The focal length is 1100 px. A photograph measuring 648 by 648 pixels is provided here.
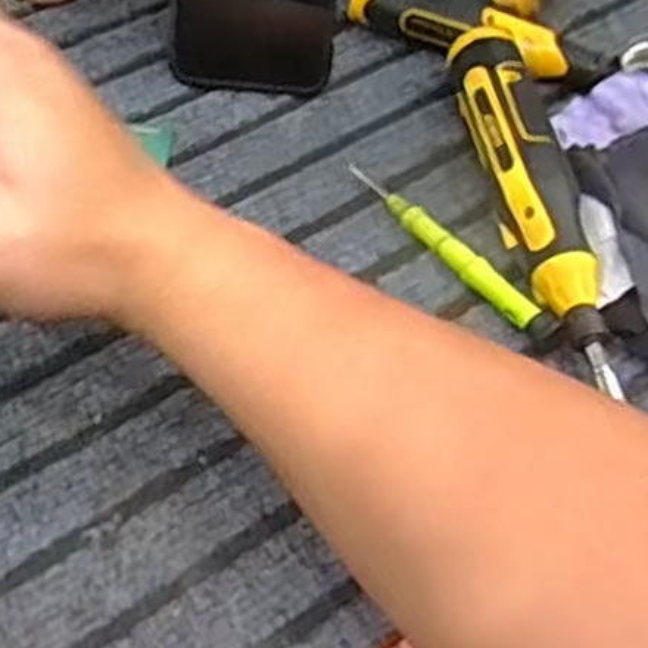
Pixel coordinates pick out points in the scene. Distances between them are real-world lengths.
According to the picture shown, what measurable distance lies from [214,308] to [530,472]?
11.1 cm

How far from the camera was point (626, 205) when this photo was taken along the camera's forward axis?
0.504 metres

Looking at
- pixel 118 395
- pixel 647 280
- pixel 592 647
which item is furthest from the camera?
pixel 647 280

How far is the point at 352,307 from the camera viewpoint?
366 millimetres

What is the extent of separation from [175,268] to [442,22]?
0.273 m

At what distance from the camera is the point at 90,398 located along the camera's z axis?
1.406ft

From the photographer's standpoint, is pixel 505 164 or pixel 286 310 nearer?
pixel 286 310

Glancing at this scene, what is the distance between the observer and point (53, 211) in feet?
1.111

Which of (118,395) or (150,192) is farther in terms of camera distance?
(118,395)

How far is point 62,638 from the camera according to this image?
1.215 feet

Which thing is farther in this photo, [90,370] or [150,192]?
[90,370]

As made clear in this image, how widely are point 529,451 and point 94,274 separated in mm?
146

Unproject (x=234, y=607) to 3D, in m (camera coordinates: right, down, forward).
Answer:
(-0.031, 0.098, 0.384)

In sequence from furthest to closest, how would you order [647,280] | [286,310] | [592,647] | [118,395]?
[647,280]
[118,395]
[286,310]
[592,647]

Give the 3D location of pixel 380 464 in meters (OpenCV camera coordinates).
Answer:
(0.017, 0.043, 0.342)

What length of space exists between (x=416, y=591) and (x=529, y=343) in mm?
157

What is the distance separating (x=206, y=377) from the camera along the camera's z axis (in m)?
0.365

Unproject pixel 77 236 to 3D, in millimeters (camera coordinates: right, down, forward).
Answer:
(-79, -28, 344)

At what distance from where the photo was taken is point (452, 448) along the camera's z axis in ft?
1.108

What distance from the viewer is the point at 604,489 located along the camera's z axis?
0.328 m

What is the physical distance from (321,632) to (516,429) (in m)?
0.103

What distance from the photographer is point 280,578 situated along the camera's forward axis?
1.289 ft

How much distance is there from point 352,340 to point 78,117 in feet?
0.389
